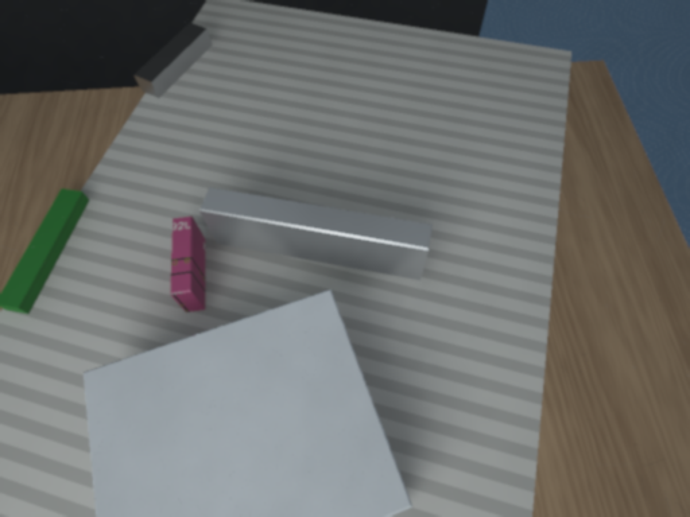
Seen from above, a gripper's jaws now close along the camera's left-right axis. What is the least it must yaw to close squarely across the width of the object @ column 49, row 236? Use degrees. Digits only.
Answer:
14
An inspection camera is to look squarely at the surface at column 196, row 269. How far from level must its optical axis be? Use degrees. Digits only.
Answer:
2
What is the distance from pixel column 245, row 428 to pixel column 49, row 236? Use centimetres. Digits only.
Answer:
20.0
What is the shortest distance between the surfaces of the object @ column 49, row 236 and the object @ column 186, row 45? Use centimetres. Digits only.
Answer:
10.6
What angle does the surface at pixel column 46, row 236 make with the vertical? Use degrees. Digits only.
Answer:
90
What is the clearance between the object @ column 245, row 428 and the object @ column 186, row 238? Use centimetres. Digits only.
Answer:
3.2
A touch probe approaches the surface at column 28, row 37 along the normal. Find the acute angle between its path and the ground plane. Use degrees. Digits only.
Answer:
0
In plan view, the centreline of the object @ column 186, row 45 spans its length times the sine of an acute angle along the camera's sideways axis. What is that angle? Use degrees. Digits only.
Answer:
32
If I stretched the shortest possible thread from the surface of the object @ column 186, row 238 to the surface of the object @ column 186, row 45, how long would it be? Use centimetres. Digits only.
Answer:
14.4
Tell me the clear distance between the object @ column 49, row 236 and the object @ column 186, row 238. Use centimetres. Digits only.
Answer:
8.2
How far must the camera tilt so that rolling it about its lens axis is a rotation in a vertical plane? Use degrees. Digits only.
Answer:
62
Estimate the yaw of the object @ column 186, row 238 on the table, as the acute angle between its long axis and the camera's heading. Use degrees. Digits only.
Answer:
5
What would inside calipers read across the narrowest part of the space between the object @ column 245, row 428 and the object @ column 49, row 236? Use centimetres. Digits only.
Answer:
8.5
